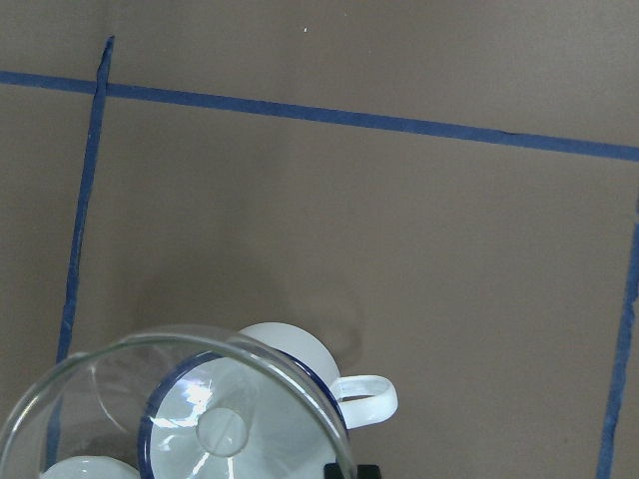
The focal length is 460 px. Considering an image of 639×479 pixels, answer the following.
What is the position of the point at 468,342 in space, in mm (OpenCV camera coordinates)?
(105, 72, 327)

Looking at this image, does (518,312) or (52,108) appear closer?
(518,312)

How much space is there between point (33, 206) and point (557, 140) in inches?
15.25

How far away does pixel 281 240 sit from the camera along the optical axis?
33.8 centimetres

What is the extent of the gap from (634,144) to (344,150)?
19.9 centimetres

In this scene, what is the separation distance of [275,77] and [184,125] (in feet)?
0.249

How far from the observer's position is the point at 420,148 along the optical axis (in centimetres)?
32.9

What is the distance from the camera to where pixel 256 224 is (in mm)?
339

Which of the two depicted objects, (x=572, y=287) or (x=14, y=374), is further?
(x=14, y=374)

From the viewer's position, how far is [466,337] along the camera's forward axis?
12.89 inches

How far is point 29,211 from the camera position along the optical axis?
0.354 metres

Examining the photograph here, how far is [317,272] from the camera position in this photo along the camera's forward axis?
0.336 m

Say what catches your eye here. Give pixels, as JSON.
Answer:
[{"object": "funnel", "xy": [180, 418]}]

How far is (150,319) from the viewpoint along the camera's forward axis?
13.62 inches

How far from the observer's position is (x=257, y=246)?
1.113ft

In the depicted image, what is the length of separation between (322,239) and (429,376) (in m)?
0.124

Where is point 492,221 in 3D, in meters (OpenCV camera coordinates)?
(0.121, -0.014, 0.325)

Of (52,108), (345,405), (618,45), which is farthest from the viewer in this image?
(52,108)
